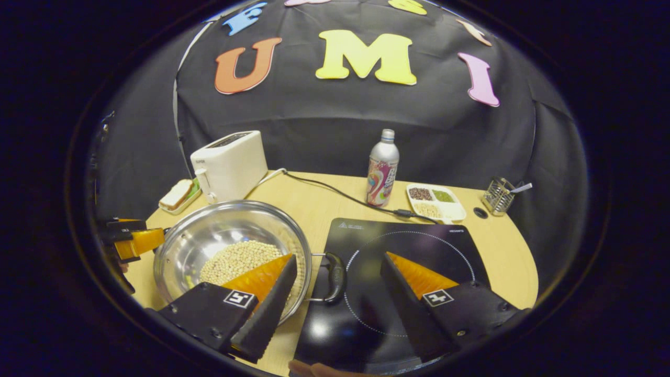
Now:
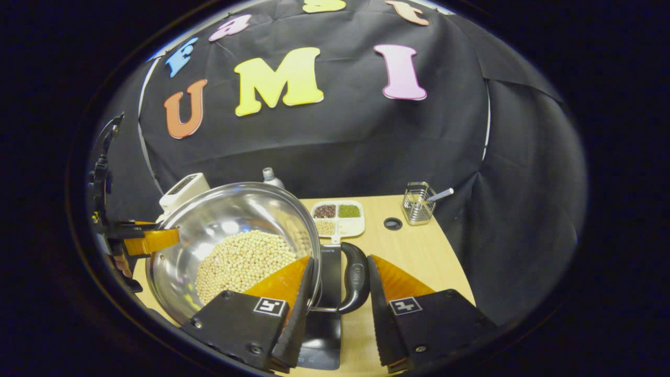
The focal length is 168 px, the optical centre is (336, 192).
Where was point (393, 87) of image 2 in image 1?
[476, 90]
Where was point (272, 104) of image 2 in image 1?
[362, 75]
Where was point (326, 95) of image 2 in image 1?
[418, 81]
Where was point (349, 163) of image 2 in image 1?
[430, 151]
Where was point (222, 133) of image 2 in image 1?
[290, 93]
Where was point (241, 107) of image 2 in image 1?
[324, 70]
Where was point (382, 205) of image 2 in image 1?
[466, 195]
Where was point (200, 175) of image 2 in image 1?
[255, 132]
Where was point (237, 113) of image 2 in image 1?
[318, 75]
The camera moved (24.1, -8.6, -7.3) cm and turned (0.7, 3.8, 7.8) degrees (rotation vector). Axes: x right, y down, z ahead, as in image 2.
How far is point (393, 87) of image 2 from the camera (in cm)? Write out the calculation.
Same point in image 1: (476, 90)
Lens distortion: too large to triangulate
Depth by eye ≈ 46.5 cm
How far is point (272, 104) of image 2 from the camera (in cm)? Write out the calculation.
Same point in image 1: (362, 75)
Lens distortion: too large to triangulate
Depth by eye ≈ 52.6 cm
